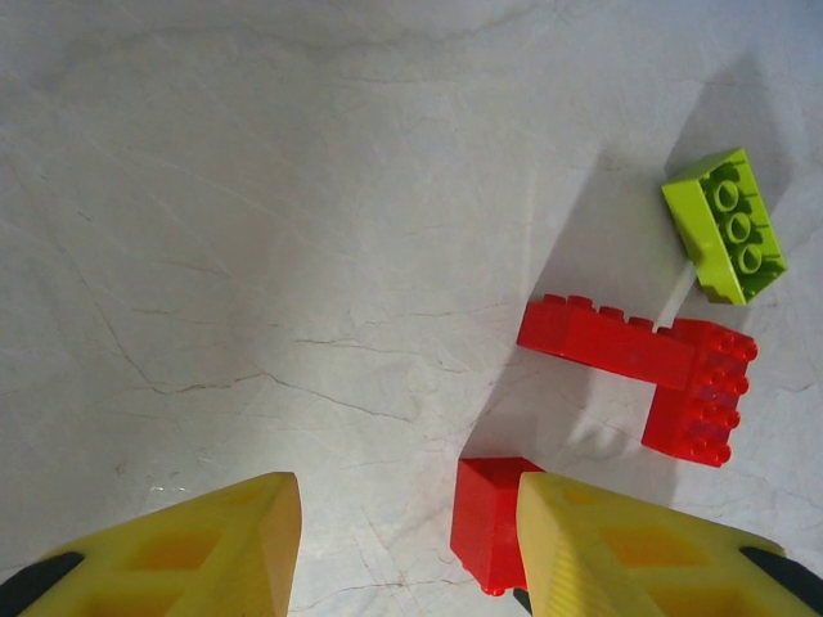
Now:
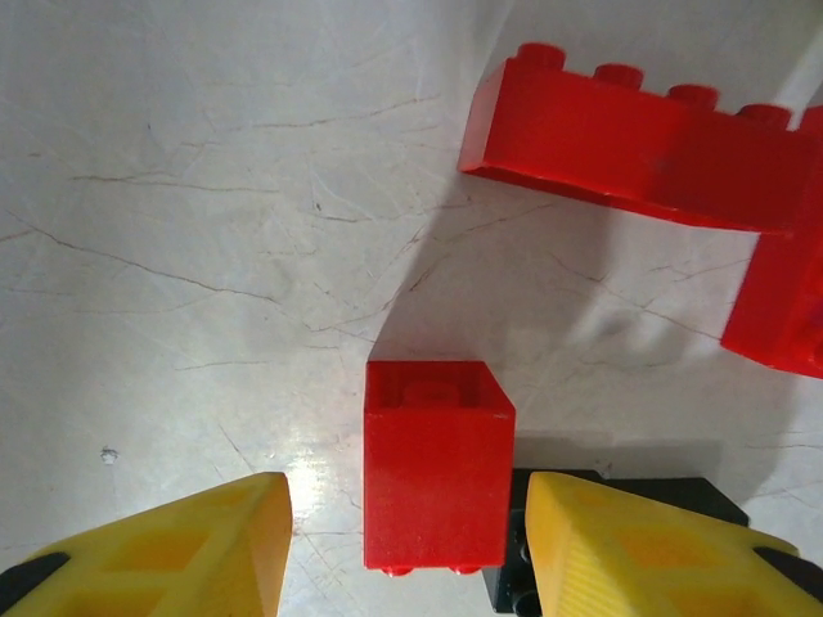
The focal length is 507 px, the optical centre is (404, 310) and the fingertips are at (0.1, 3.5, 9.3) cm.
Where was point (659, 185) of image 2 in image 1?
[624, 364]
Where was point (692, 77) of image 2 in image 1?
[628, 302]
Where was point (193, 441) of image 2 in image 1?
[343, 520]
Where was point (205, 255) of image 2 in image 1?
[370, 391]
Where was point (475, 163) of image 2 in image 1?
[537, 347]
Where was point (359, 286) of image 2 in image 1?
[458, 411]
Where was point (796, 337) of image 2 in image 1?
[683, 440]
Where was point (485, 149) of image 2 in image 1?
[552, 344]
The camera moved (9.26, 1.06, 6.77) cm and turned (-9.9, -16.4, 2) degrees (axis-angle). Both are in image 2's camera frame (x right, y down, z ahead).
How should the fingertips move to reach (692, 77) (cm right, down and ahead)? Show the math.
In image 1: (628, 302)
Lens distortion: small
Corrected for the turn = (628, 302) rotated by (9.9, 16.4, -2) degrees = (839, 189)
Shift in x = 839 - 692 = 147 px
Pixels from centre = 839 - 404 = 435 px
Depth = (focal length * move right - pixels from centre * move ahead) / shift = (507 * 9.26 - 435 * 6.77) / 147 = (4694.82 - 2944.95) / 147 = 1749.87 / 147 = 11.9 cm
Right of the camera = (x - centre x) * depth / focal length = (692 - 404) * 11.9 / 507 = 6.8 cm
Down from the camera = (y - centre y) * depth / focal length = (77 - 310) * 11.9 / 507 = -5.5 cm
Offset = (right, down, depth) - fingertips = (6.8, -5.5, 11.9) - (0.1, 3.5, 9.3) = (6.7, -9.0, 2.6) cm
Between the fingers? no
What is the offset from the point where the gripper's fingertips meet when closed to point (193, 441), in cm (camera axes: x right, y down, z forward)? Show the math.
In image 1: (343, 520)
Lens distortion: small
Corrected for the turn = (343, 520) rotated by (9.9, 16.4, -2) degrees = (494, 424)
Shift in x = 494 - 193 = 301 px
Pixels from centre = 494 - 404 = 90 px
Depth = (focal length * move right - pixels from centre * move ahead) / shift = (507 * 9.26 - 90 * 6.77) / 301 = (4694.82 - 609.3) / 301 = 4085.52 / 301 = 13.6 cm
Right of the camera = (x - centre x) * depth / focal length = (193 - 404) * 13.6 / 507 = -5.7 cm
Down from the camera = (y - centre y) * depth / focal length = (441 - 310) * 13.6 / 507 = 3.5 cm
Offset = (right, down, depth) - fingertips = (-5.7, 3.5, 13.6) - (0.1, 3.5, 9.3) = (-5.8, 0.0, 4.3) cm
Between the fingers? no
